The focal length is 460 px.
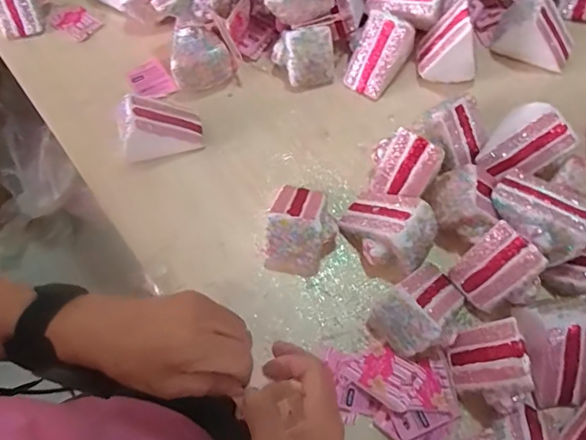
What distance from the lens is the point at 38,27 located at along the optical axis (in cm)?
62.7

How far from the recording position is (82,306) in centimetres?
33.7

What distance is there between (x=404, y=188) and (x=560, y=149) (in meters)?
0.165

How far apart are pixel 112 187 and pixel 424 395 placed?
1.313 ft

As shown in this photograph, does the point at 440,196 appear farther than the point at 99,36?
No

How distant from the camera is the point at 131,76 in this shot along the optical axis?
58.7cm

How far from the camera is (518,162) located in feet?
1.576

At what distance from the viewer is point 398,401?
40.4 centimetres

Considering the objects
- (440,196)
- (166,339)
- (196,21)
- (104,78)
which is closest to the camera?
(166,339)

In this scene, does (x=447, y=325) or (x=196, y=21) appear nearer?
(x=447, y=325)

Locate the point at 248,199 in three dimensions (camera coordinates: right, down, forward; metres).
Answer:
(-0.050, -0.023, 0.517)

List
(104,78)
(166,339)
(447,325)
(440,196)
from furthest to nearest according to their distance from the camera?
1. (104,78)
2. (440,196)
3. (447,325)
4. (166,339)

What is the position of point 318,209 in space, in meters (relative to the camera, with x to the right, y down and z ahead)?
(0.026, -0.011, 0.463)

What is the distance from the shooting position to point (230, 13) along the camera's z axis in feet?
1.822

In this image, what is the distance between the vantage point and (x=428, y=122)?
1.582ft

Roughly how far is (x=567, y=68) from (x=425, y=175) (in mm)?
289

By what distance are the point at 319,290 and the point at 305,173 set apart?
0.135 metres

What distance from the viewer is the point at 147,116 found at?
1.669 feet

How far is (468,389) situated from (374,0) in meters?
0.446

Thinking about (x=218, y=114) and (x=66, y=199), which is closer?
(x=218, y=114)

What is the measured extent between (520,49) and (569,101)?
8.7 cm

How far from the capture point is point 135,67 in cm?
60.2

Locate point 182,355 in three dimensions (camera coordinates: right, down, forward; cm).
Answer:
(-7.3, 8.8, 30.5)
